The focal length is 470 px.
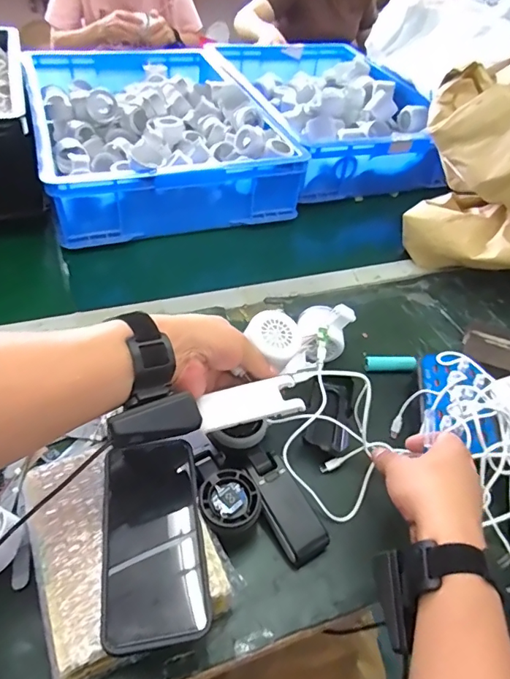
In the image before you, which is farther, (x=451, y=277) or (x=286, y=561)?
(x=451, y=277)

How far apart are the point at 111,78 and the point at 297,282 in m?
0.73

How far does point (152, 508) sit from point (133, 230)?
1.495 feet

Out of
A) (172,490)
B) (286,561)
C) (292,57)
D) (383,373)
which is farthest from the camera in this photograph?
(292,57)

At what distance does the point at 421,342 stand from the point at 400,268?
0.530 feet

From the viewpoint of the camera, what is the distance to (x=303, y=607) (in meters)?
0.41

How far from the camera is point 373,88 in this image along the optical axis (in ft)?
3.52

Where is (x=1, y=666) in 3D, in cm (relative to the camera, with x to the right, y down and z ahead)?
(-20.4, 26.3, 37.4)

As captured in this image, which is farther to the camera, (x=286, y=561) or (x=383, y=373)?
(x=383, y=373)

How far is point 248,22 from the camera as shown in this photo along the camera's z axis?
155.8 cm

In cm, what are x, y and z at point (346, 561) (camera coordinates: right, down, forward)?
(8.6, 20.8, 43.7)

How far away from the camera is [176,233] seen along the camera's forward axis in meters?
0.79

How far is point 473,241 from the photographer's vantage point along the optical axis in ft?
2.30

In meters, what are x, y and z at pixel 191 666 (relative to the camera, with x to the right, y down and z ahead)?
(-0.050, 0.261, 0.372)

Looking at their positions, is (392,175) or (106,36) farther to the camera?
(106,36)

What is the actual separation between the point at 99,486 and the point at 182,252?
471 millimetres

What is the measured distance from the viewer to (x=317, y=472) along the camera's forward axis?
503mm

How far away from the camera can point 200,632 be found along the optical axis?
0.34 meters

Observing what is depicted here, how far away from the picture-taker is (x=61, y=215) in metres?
0.68

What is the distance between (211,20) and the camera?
2.46 meters

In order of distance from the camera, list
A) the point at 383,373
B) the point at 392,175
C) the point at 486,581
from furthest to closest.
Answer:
the point at 392,175 > the point at 383,373 > the point at 486,581

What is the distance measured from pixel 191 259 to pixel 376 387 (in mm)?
395

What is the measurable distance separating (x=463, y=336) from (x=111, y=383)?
519 mm
